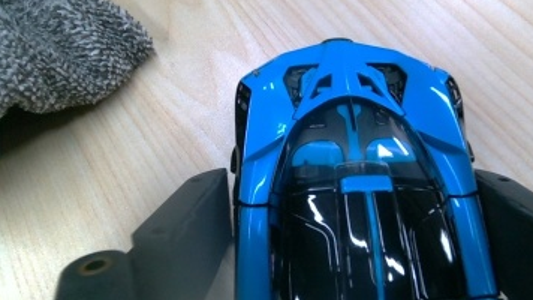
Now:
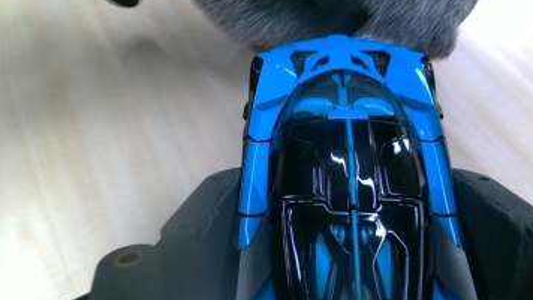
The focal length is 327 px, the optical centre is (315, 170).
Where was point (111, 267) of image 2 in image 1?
on the gripper
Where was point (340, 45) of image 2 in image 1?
moved
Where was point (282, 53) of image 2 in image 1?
moved
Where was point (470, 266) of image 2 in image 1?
on the gripper
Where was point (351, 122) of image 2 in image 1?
moved
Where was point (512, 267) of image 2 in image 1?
on the gripper
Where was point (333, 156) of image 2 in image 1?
moved
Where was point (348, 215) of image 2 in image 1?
moved
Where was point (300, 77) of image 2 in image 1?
moved
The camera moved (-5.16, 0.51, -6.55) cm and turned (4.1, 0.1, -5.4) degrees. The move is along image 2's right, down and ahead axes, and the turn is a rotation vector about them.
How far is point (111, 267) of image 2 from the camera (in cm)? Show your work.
In image 1: it moves with the camera, so can't triangulate
Estimated depth ≈ 5.7 cm
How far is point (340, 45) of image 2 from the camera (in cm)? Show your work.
In image 1: it moved, so can't triangulate
Estimated depth ≈ 10.7 cm
